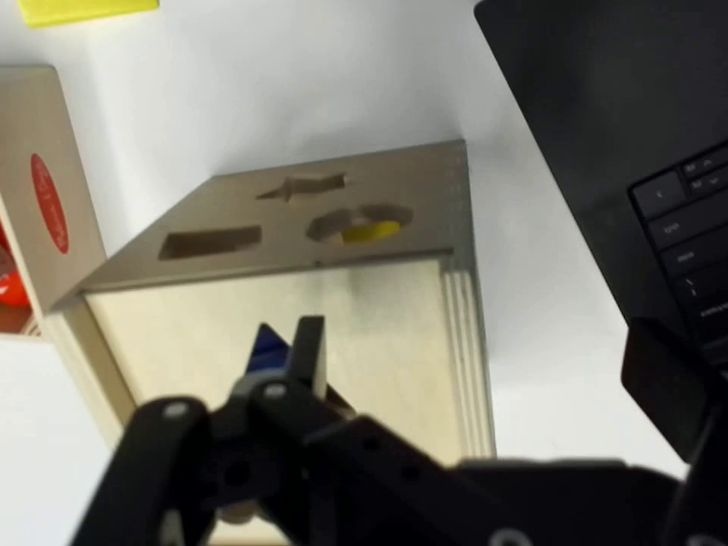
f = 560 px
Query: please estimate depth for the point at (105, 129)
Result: The point at (105, 129) sits 29.4cm from the camera.
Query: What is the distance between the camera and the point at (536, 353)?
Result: The point at (536, 353) sits 32.0cm from the camera.
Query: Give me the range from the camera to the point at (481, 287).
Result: The z-distance from the camera to the point at (481, 287) is 30.5cm.
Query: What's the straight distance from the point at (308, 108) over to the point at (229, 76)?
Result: A string stretched from the point at (308, 108) to the point at (229, 76) would measure 4.1cm.
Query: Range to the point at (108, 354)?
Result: The point at (108, 354) has a depth from the camera of 19.2cm.
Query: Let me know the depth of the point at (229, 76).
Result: Looking through the camera, the point at (229, 76) is about 27.1cm away.
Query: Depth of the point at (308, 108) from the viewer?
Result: Relative to the camera, the point at (308, 108) sits at a depth of 27.2cm.
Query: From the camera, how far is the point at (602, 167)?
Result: Looking through the camera, the point at (602, 167) is about 26.1cm away.
